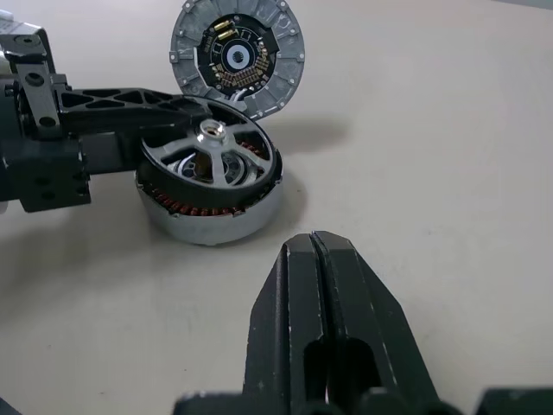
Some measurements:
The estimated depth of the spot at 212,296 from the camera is seven inches.
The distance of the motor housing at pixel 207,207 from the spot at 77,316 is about three inches.
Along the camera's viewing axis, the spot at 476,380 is six inches out.
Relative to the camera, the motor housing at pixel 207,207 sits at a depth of seven inches.
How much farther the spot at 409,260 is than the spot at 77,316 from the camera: one inch.
